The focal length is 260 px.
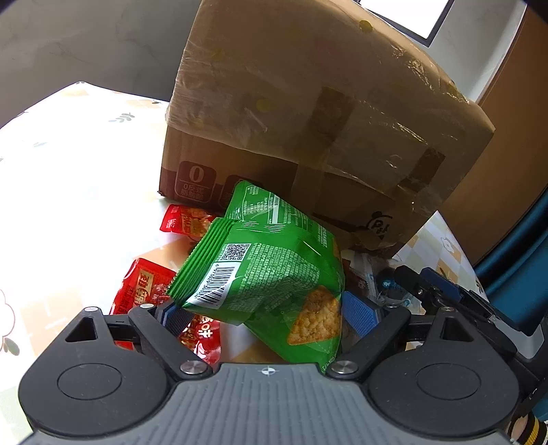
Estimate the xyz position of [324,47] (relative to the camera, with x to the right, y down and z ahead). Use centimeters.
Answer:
(3.9, -12.8, 14.2)

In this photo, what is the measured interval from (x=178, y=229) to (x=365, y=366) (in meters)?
0.187

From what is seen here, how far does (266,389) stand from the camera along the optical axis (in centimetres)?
5.3

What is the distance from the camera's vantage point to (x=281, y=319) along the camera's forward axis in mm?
133

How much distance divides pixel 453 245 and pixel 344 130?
460mm

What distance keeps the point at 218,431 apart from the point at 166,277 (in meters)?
0.167

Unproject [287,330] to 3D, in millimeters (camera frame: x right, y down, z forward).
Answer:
(10, 54, 133)

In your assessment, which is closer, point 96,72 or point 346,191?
point 346,191

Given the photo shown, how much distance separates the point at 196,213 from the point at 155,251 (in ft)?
0.178

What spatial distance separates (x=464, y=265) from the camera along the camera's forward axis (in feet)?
1.381

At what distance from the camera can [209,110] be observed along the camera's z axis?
18.0cm

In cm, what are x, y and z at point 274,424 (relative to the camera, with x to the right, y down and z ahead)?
(0.1, 3.9, 4.2)

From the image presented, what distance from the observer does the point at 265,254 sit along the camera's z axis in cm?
13.6

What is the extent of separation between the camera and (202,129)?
0.191 metres

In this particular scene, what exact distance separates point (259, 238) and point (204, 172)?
0.361 ft

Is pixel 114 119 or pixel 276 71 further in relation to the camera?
pixel 114 119

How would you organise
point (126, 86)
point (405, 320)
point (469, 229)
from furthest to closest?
point (126, 86)
point (469, 229)
point (405, 320)

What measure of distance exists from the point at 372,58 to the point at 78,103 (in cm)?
46.1

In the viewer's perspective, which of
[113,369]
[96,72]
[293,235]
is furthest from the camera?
[96,72]

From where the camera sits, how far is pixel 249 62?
0.503 feet

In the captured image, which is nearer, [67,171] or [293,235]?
[293,235]

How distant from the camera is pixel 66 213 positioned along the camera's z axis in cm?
19.0

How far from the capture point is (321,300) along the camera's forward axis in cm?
13.6
